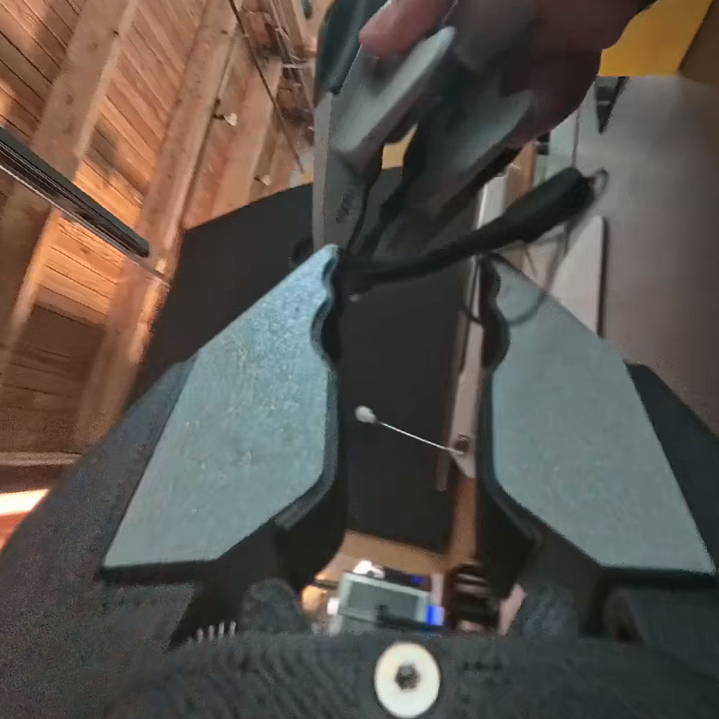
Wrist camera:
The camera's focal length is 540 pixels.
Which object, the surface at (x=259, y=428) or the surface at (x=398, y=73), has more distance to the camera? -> The surface at (x=398, y=73)
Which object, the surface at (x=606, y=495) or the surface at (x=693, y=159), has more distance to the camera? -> The surface at (x=693, y=159)
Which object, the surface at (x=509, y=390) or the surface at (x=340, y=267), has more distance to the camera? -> The surface at (x=340, y=267)
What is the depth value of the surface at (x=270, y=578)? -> 7.2 cm
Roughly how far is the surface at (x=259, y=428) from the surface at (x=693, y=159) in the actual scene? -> 27.4 cm
